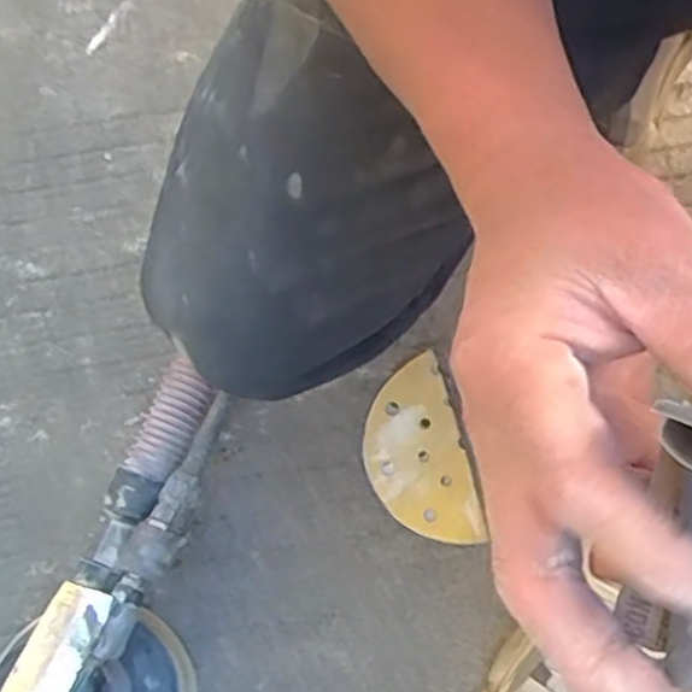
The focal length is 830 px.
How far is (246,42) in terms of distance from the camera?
43.2cm

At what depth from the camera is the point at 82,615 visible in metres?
0.506

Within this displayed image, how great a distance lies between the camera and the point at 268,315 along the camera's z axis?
44.0 cm

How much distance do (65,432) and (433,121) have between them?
450 millimetres

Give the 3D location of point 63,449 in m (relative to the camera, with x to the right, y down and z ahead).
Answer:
(-0.205, 0.078, 0.625)

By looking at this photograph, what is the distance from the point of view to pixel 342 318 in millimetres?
446

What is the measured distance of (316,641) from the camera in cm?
55.8

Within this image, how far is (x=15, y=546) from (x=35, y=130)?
335 mm

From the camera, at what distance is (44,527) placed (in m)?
0.597

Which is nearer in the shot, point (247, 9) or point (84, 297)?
point (247, 9)

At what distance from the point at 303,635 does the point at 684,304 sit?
0.440 meters

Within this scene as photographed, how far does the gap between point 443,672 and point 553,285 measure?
0.423 meters

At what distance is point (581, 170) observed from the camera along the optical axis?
0.712ft

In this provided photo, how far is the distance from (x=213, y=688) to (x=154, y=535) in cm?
12.2

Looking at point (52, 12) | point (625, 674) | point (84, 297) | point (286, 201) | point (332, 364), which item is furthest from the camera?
point (52, 12)

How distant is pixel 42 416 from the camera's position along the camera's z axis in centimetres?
63.3

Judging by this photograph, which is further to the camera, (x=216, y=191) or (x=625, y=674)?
(x=216, y=191)

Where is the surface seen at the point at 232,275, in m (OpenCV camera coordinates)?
(-0.056, -0.033, 0.433)

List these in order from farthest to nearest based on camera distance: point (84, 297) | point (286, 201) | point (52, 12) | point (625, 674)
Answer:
point (52, 12) > point (84, 297) > point (286, 201) > point (625, 674)

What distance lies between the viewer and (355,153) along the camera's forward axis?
0.417 metres

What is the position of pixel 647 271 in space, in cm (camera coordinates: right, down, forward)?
(7.2, -1.7, 19.4)

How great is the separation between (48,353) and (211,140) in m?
0.285

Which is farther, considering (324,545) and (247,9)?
(324,545)
